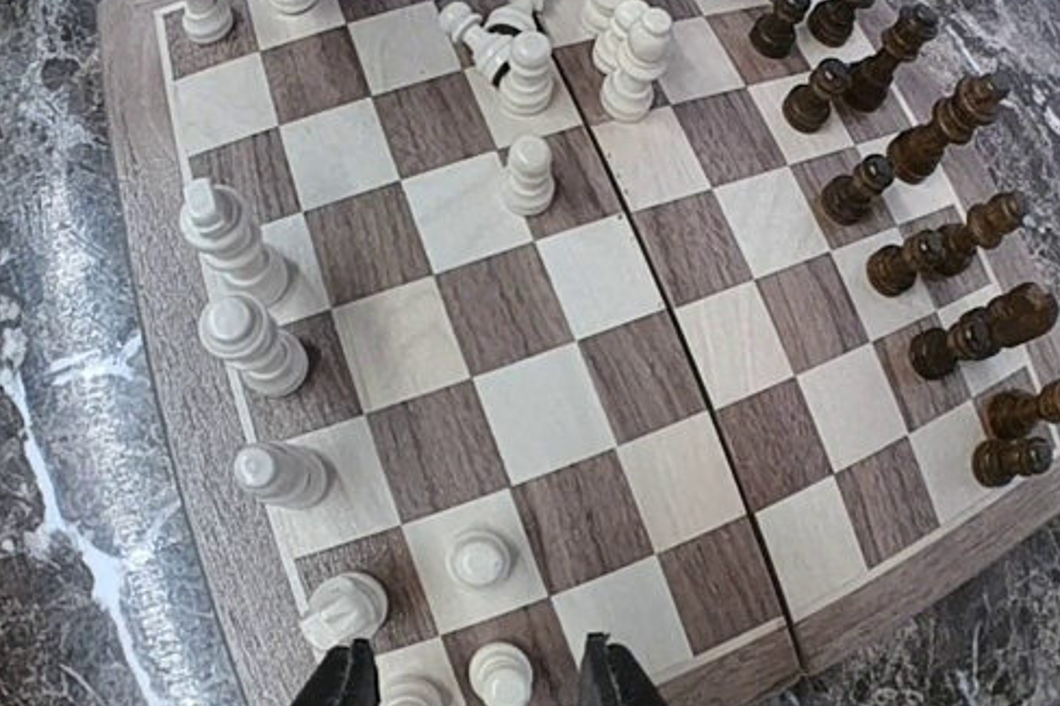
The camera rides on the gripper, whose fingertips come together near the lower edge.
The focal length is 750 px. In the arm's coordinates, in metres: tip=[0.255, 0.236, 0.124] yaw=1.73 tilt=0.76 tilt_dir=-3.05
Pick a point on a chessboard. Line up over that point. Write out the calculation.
Chessboard: at (648, 381)
Where the gripper would land: (456, 613)
Gap right in the picture ≈ 0.052 m
Gap up in the picture ≈ 0.061 m
Picture right, in the arm's axes = (cos(yaw), sin(yaw)) = (cos(1.73), sin(1.73)) = (-0.159, 0.987)
Picture up, in the arm's axes = (-sin(yaw), cos(yaw)) = (-0.987, -0.159)
Move = gap right · picture right + gap up · picture up = 0.052 · (-0.159, 0.987) + 0.061 · (-0.987, -0.159) = (-0.068, 0.042) m
New position = tip + move = (0.255, 0.236) + (-0.068, 0.042) = (0.187, 0.278) m
Distance to move = √((-0.068)² + 0.042²) = 0.080 m
Lined up before moving (within 0.02 m)? 0.080 ≥ 0.02, so no
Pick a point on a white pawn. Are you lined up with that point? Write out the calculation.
White pawn: at (207, 18)
Where the gripper would land: (456, 613)
Gap right in the picture ≈ -0.081 m
Gap up in the picture ≈ 0.175 m
Picture right, in the arm's axes = (cos(yaw), sin(yaw)) = (cos(1.73), sin(1.73)) = (-0.159, 0.987)
Picture up, in the arm's axes = (-sin(yaw), cos(yaw)) = (-0.987, -0.159)
Move = gap right · picture right + gap up · picture up = -0.081 · (-0.159, 0.987) + 0.175 · (-0.987, -0.159) = (-0.160, -0.108) m
New position = tip + move = (0.255, 0.236) + (-0.160, -0.108) = (0.095, 0.128) m
Distance to move = √((-0.160)² + (-0.108)²) = 0.193 m
Lined up (within 0.02 m)? 0.193 ≥ 0.02, so no
